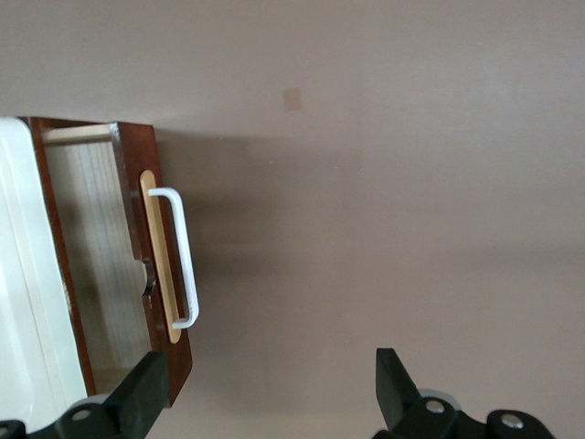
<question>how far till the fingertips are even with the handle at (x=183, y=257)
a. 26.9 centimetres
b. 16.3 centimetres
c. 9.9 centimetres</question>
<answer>a</answer>
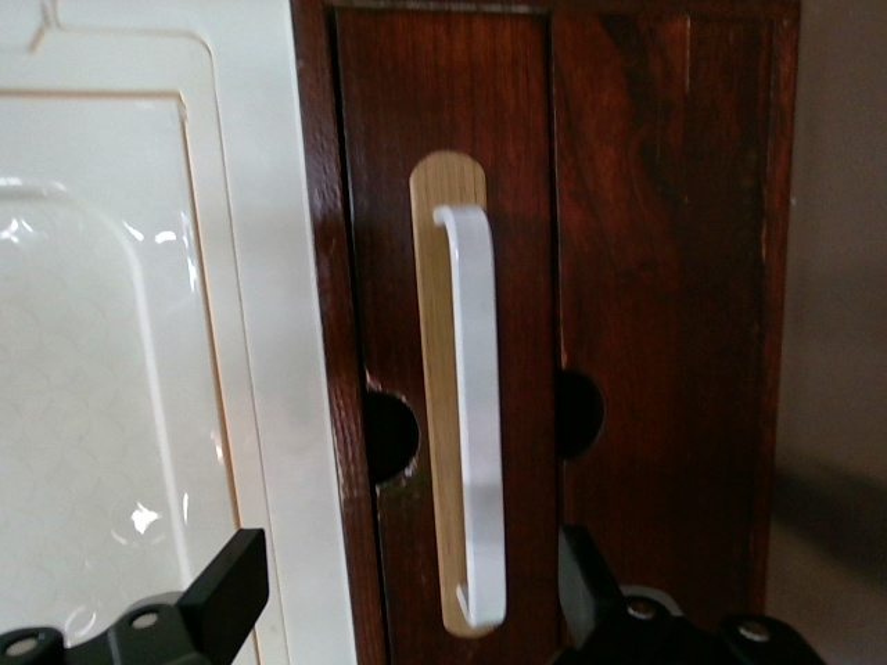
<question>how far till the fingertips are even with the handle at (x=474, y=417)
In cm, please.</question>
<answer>2.8 centimetres</answer>
